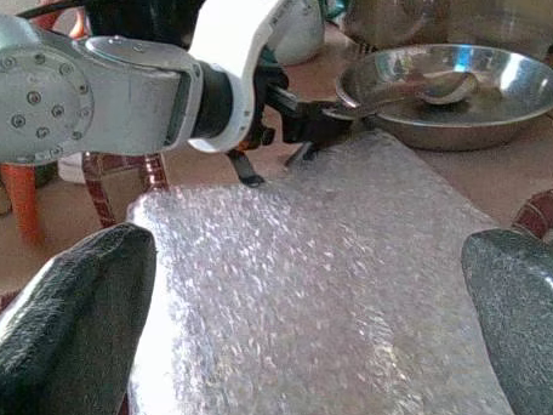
### how far away is the spot at pixel <383, 68> from the camera in this shot
0.425 metres

### Say the depth of the spot at pixel <280, 35>.
0.298 metres

### Check if the spot at pixel <210, 52> is closer to camera than the spot at pixel <15, 199>. Answer yes or no.
yes

